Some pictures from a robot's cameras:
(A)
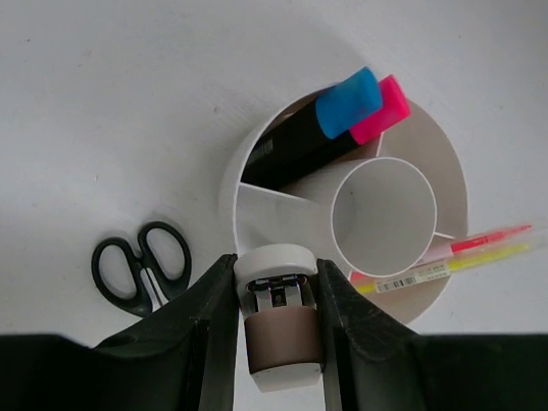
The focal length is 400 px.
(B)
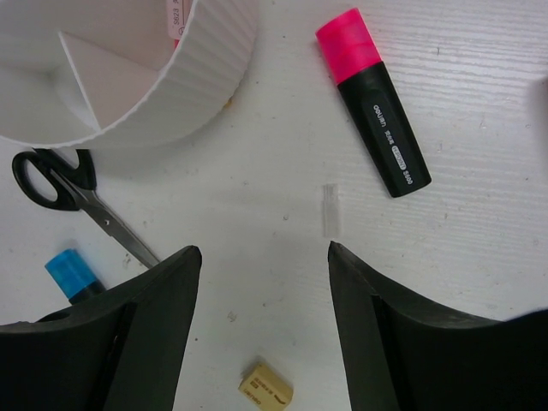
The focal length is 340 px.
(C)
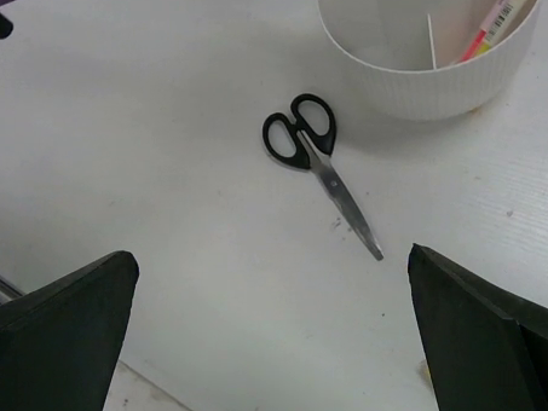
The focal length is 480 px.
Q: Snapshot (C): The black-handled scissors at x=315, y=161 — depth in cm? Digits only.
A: 39.5
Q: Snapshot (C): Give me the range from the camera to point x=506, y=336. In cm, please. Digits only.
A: 8.2
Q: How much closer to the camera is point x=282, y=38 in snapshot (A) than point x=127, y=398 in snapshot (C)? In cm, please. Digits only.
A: 9.8
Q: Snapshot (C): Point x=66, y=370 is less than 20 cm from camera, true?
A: Yes.
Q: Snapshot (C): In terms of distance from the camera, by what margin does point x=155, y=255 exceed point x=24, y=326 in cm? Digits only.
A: 34.0
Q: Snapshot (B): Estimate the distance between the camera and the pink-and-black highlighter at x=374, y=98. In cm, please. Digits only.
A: 18.4
